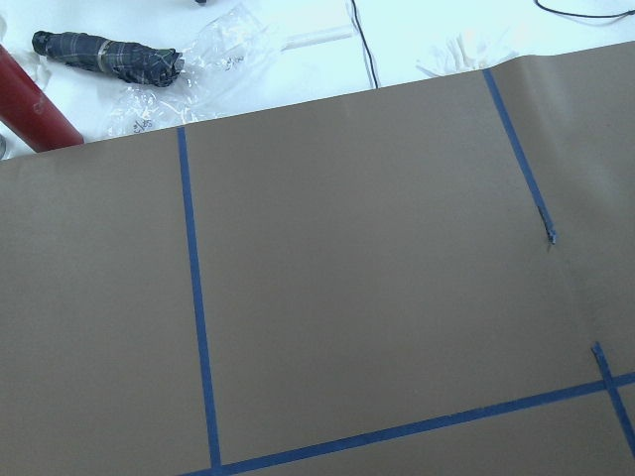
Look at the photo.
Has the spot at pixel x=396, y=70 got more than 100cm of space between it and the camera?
no
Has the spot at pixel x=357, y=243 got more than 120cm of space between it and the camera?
no
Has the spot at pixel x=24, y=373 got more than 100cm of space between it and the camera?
no
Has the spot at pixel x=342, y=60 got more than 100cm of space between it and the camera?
no
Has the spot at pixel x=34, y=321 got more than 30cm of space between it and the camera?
yes
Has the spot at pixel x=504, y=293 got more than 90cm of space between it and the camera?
no
